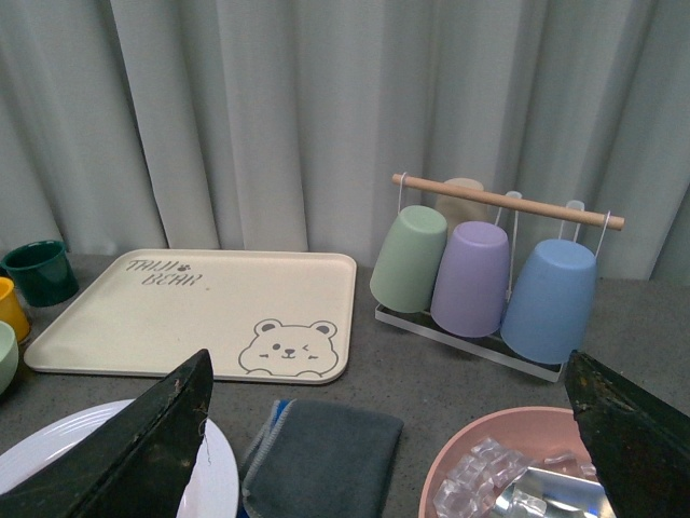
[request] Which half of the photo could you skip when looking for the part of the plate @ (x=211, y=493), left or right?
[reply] Right.
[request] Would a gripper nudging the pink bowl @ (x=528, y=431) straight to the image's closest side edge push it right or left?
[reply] Right.
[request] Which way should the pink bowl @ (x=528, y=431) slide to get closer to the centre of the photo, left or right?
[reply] Left.
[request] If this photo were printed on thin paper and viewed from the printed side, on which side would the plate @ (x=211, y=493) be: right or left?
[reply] Left.
